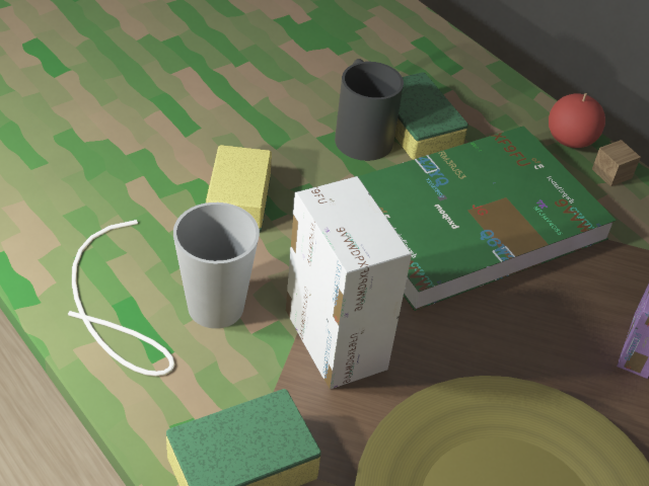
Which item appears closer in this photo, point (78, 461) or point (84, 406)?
point (84, 406)

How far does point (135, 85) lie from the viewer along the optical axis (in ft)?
3.94

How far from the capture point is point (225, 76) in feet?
4.02

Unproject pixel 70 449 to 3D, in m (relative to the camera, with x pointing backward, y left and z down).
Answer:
(-1.540, 0.386, 0.313)

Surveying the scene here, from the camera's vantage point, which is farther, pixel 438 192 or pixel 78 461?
pixel 78 461

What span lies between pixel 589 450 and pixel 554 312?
16.5cm

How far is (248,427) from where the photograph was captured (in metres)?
0.84

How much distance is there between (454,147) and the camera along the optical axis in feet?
3.69

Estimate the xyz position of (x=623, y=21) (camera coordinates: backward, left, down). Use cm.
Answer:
(-133.6, -39.0, -29.0)

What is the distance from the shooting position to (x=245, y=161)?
1.06 metres

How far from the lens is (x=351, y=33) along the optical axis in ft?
4.29

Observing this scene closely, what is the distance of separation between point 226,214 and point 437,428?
10.64 inches

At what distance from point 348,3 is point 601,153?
41.6cm

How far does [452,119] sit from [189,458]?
52.2 cm

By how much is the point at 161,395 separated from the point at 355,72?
432mm

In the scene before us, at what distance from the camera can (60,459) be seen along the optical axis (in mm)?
1526

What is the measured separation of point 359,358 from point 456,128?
35.0 cm

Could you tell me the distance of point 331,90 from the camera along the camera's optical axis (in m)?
1.22

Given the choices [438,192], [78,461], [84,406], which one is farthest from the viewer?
[78,461]

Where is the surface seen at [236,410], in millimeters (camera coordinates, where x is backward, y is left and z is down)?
(-848, 73, 140)

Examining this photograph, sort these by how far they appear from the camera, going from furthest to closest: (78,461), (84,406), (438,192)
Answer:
(78,461), (438,192), (84,406)

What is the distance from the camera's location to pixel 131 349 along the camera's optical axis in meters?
0.93
